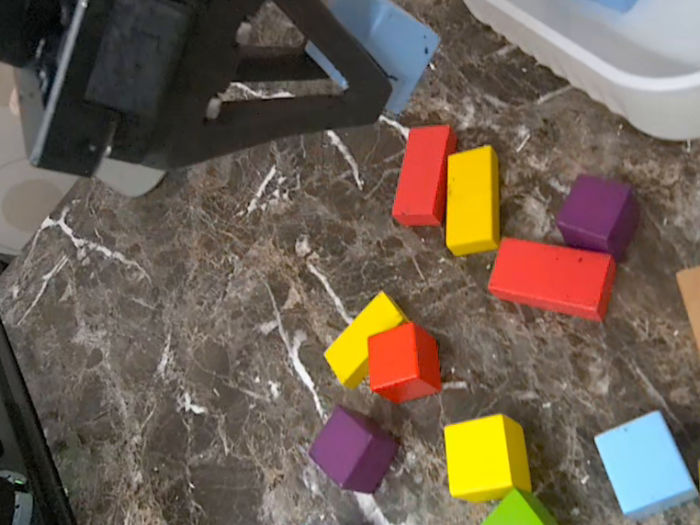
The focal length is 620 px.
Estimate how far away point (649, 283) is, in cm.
31.0
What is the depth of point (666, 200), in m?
0.323
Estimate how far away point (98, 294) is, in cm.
51.5
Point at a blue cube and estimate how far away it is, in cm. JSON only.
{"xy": [640, 454], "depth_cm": 25.2}
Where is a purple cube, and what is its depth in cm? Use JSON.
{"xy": [353, 451], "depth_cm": 31.3}
